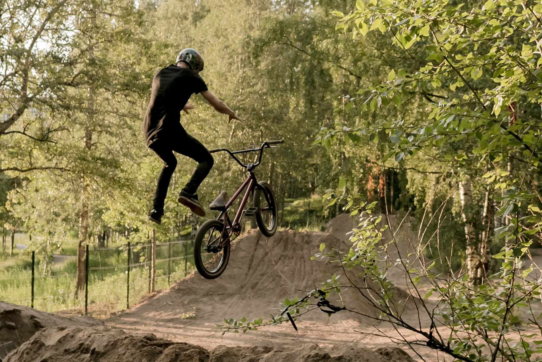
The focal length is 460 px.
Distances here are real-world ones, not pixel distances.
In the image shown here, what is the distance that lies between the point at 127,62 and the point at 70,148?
322cm

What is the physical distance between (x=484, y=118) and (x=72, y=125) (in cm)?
1135

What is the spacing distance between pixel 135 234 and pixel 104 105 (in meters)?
7.06

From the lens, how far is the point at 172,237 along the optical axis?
19938 mm

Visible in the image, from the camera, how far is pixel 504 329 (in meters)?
3.01

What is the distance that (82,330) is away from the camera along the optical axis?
4.93 metres

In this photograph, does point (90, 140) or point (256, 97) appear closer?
point (90, 140)

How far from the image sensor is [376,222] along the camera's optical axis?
11.5 feet

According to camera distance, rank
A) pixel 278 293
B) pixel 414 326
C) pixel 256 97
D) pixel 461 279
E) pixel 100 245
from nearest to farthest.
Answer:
pixel 461 279
pixel 414 326
pixel 278 293
pixel 256 97
pixel 100 245

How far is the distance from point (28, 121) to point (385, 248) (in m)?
11.3

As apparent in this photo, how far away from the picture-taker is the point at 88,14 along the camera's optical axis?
39.3ft

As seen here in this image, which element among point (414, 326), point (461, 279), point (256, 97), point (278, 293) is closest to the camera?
point (461, 279)

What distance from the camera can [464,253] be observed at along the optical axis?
13867 millimetres

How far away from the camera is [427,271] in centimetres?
328

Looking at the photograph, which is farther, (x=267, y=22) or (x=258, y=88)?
(x=258, y=88)

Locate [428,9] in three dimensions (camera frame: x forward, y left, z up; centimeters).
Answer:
(300, -102, 111)

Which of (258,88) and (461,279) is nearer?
(461,279)

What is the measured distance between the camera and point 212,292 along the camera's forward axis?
42.9ft

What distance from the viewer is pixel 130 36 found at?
1250 cm

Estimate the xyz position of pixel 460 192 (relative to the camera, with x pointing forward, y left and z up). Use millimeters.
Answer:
(10523, -4309, -268)

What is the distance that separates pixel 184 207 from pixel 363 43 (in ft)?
21.7

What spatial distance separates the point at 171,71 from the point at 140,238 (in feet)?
36.2

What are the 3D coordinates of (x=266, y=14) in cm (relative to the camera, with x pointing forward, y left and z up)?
(2348, 24, 844)
